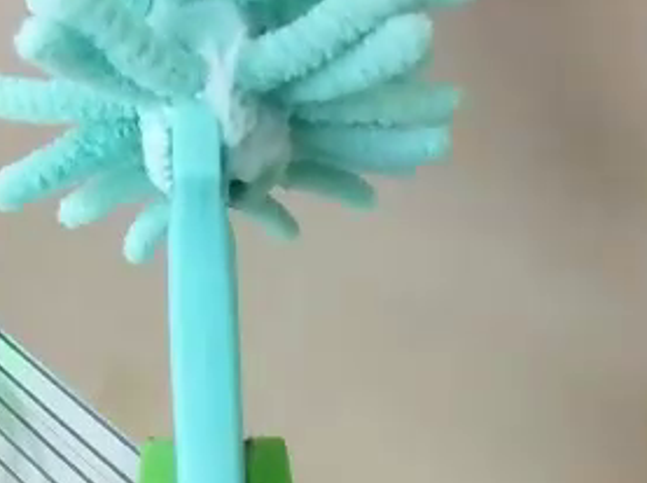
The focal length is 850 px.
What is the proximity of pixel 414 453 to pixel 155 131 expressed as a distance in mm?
299

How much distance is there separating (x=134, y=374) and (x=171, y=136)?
1.225 ft

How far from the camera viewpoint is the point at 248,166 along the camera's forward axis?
5.54 inches

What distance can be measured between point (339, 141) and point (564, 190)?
9.02 inches

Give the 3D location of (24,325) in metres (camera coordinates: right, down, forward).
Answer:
(-0.197, 0.055, 0.530)

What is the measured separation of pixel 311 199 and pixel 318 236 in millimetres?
19

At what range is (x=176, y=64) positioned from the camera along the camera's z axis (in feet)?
0.43

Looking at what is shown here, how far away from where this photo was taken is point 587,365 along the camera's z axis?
0.36 meters

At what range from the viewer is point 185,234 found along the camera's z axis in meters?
0.12

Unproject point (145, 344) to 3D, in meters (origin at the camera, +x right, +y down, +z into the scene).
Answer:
(-0.103, 0.060, 0.479)

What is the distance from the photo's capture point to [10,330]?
537mm

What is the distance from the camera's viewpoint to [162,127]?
136 millimetres

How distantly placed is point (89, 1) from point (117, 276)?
14.86 inches

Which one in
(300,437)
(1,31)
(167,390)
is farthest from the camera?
(1,31)

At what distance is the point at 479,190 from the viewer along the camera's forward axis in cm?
38.0

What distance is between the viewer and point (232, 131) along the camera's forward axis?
0.444 feet

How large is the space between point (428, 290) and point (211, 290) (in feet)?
0.92

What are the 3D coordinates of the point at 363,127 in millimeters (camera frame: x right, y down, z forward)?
(8, -21, 156)

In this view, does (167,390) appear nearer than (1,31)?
Yes

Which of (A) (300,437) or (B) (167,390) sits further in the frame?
(B) (167,390)

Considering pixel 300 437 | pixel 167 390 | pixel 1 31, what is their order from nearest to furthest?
pixel 300 437 → pixel 167 390 → pixel 1 31

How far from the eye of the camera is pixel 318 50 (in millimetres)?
138
